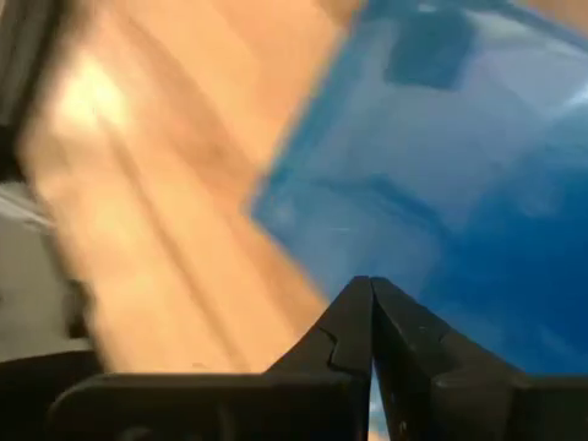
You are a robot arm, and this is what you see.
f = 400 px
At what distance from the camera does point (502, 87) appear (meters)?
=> The distance from the camera to point (502, 87) is 0.152 meters.
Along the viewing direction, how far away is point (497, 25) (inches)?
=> Looking through the camera, point (497, 25) is about 6.1 inches away.
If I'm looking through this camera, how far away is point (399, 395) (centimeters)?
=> Point (399, 395) is at a depth of 7.3 centimeters.
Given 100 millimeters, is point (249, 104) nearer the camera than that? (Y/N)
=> N
